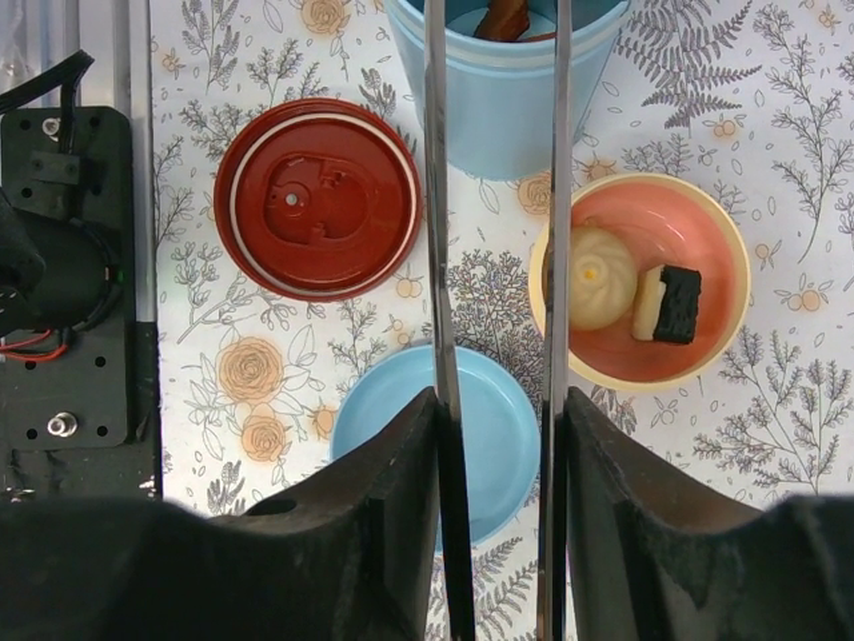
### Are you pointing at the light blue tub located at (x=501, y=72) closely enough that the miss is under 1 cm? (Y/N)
N

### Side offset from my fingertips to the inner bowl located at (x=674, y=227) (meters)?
0.101 m right

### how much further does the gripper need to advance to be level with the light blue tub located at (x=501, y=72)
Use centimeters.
12.5 cm

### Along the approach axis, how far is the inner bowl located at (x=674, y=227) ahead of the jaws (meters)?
0.183 m

